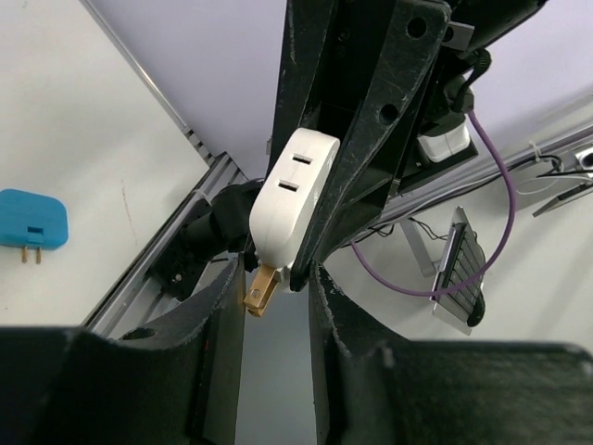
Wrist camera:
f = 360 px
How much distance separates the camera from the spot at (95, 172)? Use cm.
Approximately 46.9 cm.
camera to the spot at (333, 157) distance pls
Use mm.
Approximately 151 mm.
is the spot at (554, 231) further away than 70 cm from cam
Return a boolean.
true
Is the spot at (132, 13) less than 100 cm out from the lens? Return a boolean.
true
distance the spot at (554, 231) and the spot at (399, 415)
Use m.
Approximately 1.072 m.
